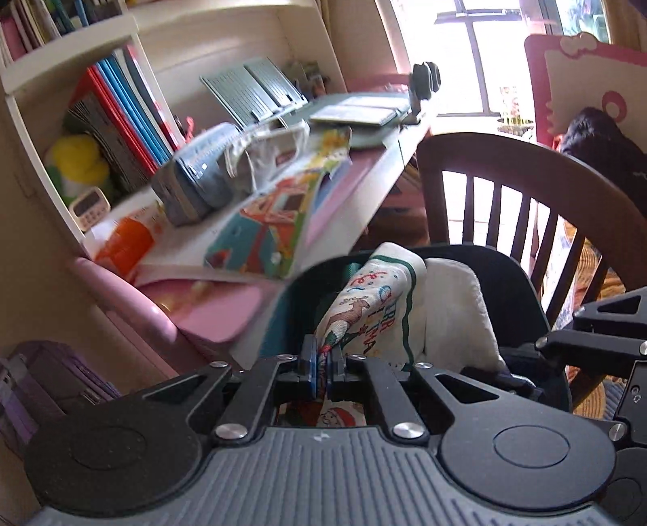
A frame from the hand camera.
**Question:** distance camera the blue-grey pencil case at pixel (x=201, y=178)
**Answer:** 39.6 centimetres

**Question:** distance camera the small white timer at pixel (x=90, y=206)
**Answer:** 42.8 centimetres

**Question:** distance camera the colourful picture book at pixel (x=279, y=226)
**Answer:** 33.8 centimetres

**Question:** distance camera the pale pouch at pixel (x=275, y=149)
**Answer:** 43.2 centimetres

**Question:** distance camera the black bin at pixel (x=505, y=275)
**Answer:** 23.9 centimetres

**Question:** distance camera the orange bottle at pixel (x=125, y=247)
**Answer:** 39.4 centimetres

